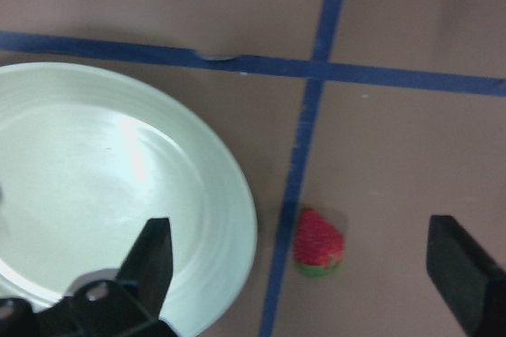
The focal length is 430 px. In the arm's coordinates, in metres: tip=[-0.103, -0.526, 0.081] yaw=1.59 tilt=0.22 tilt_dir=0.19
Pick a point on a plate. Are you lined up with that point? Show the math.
Plate: at (82, 152)
Spot straight below the gripper: (285, 134)
Error right in the picture ≈ -0.109 m
Error up in the picture ≈ -0.004 m
Picture right, in the arm's axes = (cos(yaw), sin(yaw)) = (cos(1.59), sin(1.59)) = (-0.019, 1.000)
Picture up, in the arm's axes = (-sin(yaw), cos(yaw)) = (-1.000, -0.019)
Move = error right * picture right + error up * picture up = -0.109 * (-0.019, 1.000) + (-0.004) * (-1.000, -0.019) = (0.006, -0.109) m
Goal = tip + move = (-0.103, -0.526) + (0.006, -0.109) = (-0.097, -0.635) m
Distance to move = sqrt(0.006^2 + (-0.109)^2) = 0.109 m
Lined up (within 0.02 m)? 0.109 >= 0.02, so no
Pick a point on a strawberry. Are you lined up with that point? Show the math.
Strawberry: at (318, 244)
Spot straight below the gripper: (285, 134)
Error right in the picture ≈ 0.018 m
Error up in the picture ≈ -0.063 m
Picture right, in the arm's axes = (cos(yaw), sin(yaw)) = (cos(1.59), sin(1.59)) = (-0.019, 1.000)
Picture up, in the arm's axes = (-sin(yaw), cos(yaw)) = (-1.000, -0.019)
Move = error right * picture right + error up * picture up = 0.018 * (-0.019, 1.000) + (-0.063) * (-1.000, -0.019) = (0.063, 0.019) m
Goal = tip + move = (-0.103, -0.526) + (0.063, 0.019) = (-0.040, -0.507) m
Distance to move = sqrt(0.063^2 + 0.019^2) = 0.066 m
Lined up (within 0.02 m)? 0.066 >= 0.02, so no
